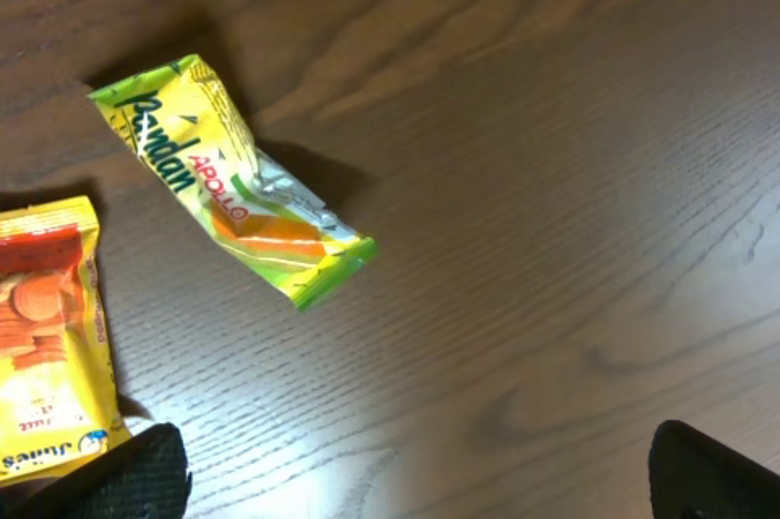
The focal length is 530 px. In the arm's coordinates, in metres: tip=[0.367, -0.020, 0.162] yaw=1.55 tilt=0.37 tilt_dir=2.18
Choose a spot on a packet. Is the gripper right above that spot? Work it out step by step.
Packet: at (5, 263)
Going straight down, the gripper lands at: (312, 278)
Error right in the picture: about -0.117 m
Error up in the picture: about 0.014 m
Picture right, in the arm's axes = (cos(yaw), sin(yaw)) = (cos(1.55), sin(1.55)) = (0.021, 1.000)
Picture up, in the arm's axes = (-sin(yaw), cos(yaw)) = (-1.000, 0.021)
Move = error right * picture right + error up * picture up = -0.117 * (0.021, 1.000) + 0.014 * (-1.000, 0.021) = (-0.016, -0.117) m
Goal = tip + move = (0.367, -0.020) + (-0.016, -0.117) = (0.351, -0.137) m
Distance to move = sqrt((-0.016)^2 + (-0.117)^2) = 0.118 m
Lined up (within 0.02 m)? 0.118 >= 0.02, so no
